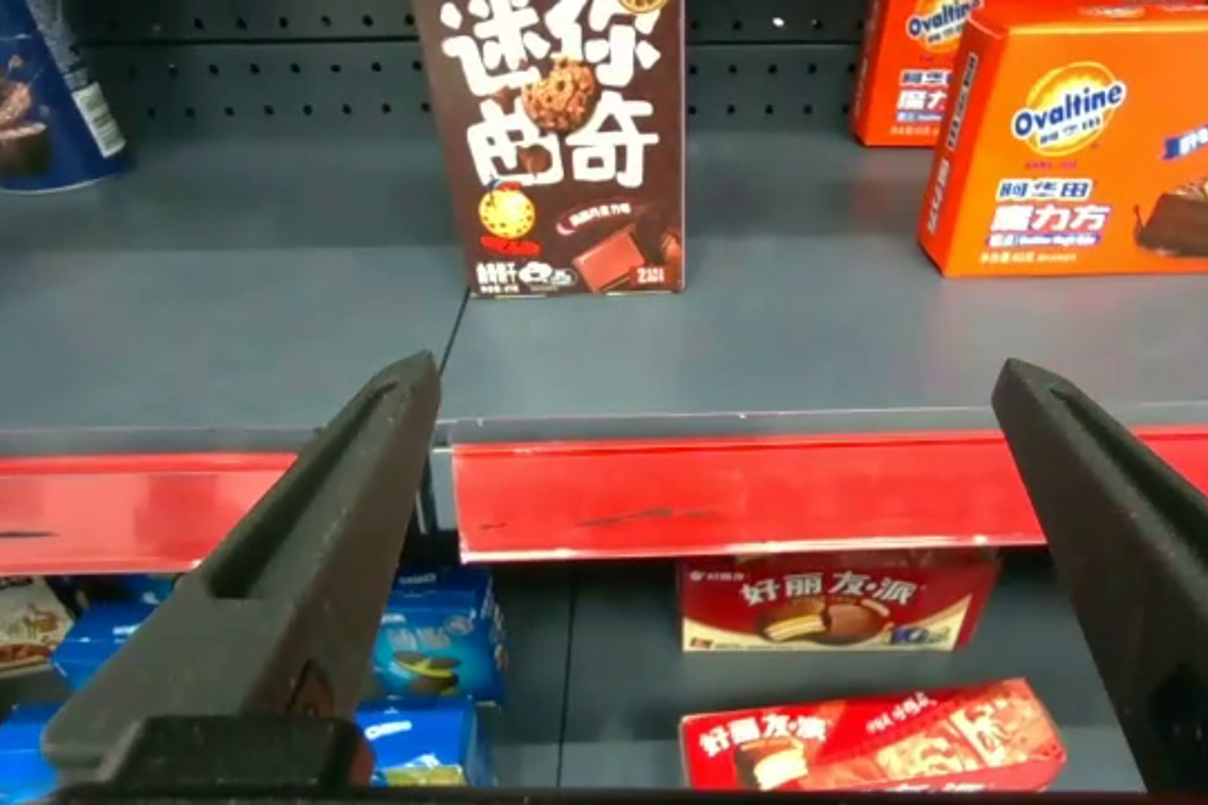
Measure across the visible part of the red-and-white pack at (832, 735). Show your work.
Real size: about 24.1 cm
Opposite edges: (681, 735), (1057, 735)
Apparent size = 1057 - 681 = 376 px
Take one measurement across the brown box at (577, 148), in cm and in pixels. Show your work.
Real size: about 9.1 cm
Opposite edges: (444, 148), (683, 148)
Apparent size = 683 - 444 = 239 px
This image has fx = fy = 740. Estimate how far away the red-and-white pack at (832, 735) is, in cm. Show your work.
Distance from the camera = focal length * real size / apparent size = 740 * 24.1 / 376 = 47.4 cm
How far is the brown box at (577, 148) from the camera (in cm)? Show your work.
Distance from the camera = focal length * real size / apparent size = 740 * 9.1 / 239 = 28.2 cm
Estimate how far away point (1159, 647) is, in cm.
8.2
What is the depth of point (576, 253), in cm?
30.2
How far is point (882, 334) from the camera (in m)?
0.29
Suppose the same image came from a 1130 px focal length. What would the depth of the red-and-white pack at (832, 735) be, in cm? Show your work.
Distance from the camera = focal length * real size / apparent size = 1130 * 24.1 / 376 = 72.4 cm
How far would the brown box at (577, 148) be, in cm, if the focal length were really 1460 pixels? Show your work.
Distance from the camera = focal length * real size / apparent size = 1460 * 9.1 / 239 = 55.6 cm
